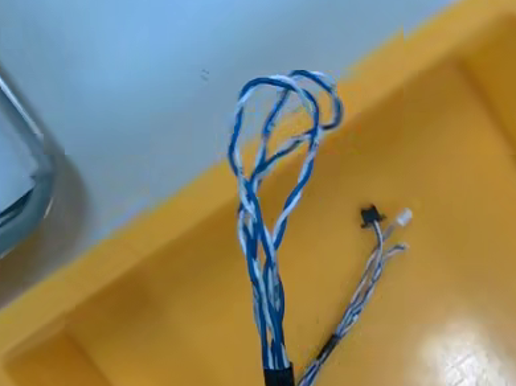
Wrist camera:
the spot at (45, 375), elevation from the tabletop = 4.3 centimeters.
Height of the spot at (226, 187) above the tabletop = 6.4 centimeters.
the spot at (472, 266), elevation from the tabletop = 0.0 centimeters.
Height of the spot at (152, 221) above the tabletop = 6.6 centimeters.
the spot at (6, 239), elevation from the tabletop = 3.4 centimeters.
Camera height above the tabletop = 29.4 centimeters.
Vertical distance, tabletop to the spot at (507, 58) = 4.0 centimeters.
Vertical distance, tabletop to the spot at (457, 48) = 6.4 centimeters.
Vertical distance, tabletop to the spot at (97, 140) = 0.0 centimeters.
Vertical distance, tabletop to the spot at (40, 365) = 4.1 centimeters.
